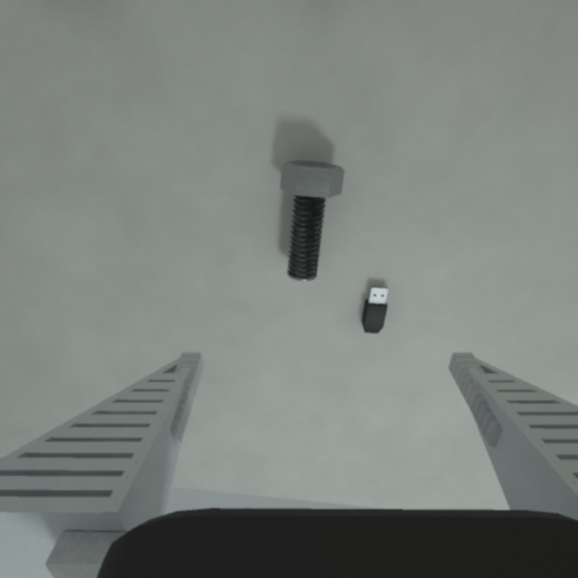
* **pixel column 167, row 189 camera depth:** 23.2 centimeters
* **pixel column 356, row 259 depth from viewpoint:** 25.0 centimeters
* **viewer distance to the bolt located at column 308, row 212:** 21.3 centimeters
